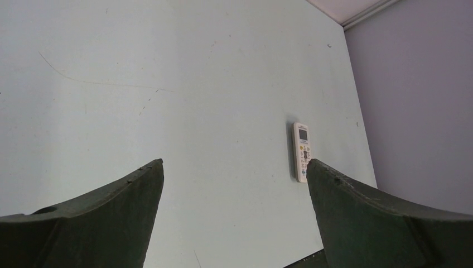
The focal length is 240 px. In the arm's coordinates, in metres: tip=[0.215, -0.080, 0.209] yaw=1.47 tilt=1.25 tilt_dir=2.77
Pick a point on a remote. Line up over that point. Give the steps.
Remote: pixel (303, 152)
Where the gripper would land: (134, 186)
Gap right in the image ~ 0.340 m
Gap up in the image ~ 0.088 m
Image right, in the arm's axes = (cos(yaw), sin(yaw)) = (cos(1.47), sin(1.47)) = (0.101, 0.995)
Image up, in the arm's axes = (-sin(yaw), cos(yaw)) = (-0.995, 0.101)
Move = gap right * image right + gap up * image up = 0.340 * (0.101, 0.995) + 0.088 * (-0.995, 0.101) = (-0.053, 0.347) m
Goal = tip + move = (0.215, -0.080) + (-0.053, 0.347) = (0.162, 0.267) m
Length of the move = sqrt((-0.053)**2 + 0.347**2) = 0.351 m
Lined up already (within 0.02 m)? 0.351 >= 0.02, so no
